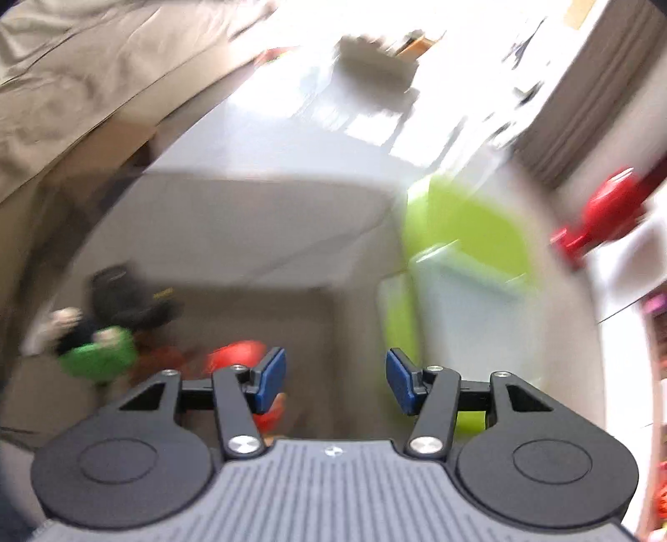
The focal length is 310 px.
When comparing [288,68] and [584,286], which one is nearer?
[288,68]

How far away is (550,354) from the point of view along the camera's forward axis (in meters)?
0.939

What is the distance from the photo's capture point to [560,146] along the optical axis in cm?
132.6

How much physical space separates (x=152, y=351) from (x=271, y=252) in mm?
177

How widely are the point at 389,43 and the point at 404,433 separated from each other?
850 mm

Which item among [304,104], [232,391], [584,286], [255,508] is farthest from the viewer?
[584,286]

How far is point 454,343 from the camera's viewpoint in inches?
13.75

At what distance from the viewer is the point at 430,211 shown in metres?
0.443

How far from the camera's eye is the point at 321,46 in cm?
74.6

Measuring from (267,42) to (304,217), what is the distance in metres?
1.630

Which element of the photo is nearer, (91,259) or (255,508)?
(255,508)

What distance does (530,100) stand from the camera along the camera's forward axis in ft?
4.142

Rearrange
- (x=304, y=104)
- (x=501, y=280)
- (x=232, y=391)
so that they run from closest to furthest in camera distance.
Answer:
(x=232, y=391) < (x=501, y=280) < (x=304, y=104)

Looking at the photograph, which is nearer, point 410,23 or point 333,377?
point 333,377

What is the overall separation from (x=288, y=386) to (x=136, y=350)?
6.41 inches

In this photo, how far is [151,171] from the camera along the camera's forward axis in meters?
0.368

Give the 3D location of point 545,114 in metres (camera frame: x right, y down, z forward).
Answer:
(1.135, -0.914, 1.226)

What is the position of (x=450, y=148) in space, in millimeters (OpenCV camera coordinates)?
(249, -295, 608)

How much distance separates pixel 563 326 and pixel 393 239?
3.535 ft

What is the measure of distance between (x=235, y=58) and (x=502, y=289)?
1516 mm

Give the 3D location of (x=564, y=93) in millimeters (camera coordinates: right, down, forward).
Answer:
(1200, -997, 1073)

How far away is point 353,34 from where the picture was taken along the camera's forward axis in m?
0.612

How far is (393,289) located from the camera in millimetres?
388
